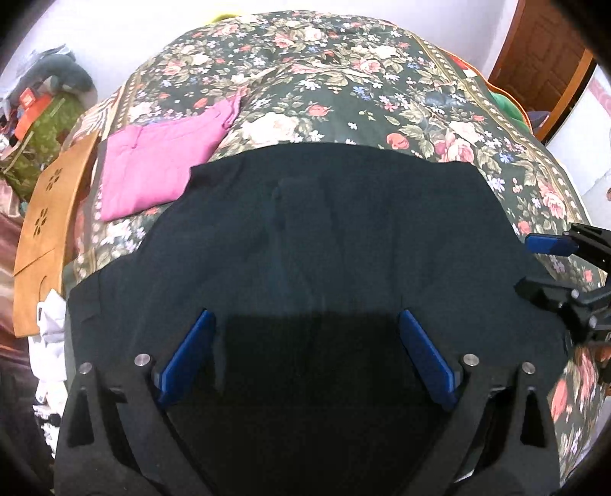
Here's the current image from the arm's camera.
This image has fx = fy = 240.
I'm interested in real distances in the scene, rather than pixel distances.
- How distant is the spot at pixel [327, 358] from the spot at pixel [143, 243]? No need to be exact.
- around 17 centimeters
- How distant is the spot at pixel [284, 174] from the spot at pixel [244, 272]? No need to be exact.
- around 8 centimeters
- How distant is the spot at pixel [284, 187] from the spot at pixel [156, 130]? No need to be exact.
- around 31 centimeters
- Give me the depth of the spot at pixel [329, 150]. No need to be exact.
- around 17 centimeters
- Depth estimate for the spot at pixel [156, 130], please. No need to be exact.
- around 29 centimeters
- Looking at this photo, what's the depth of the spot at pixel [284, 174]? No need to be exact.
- around 16 centimeters
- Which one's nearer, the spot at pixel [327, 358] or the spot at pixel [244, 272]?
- the spot at pixel [327, 358]
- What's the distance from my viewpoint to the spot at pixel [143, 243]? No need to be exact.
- around 16 centimeters
